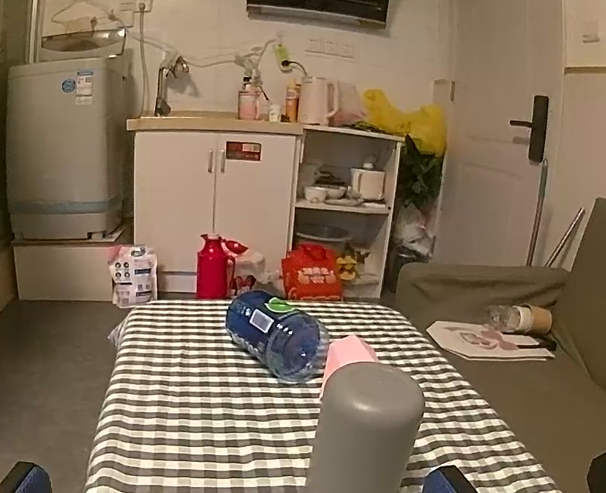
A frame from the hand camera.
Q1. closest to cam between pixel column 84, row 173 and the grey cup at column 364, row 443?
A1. Out of pixel column 84, row 173 and the grey cup at column 364, row 443, closest to the camera is the grey cup at column 364, row 443.

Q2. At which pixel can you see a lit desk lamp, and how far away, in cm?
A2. This photo doesn't show any lit desk lamp.

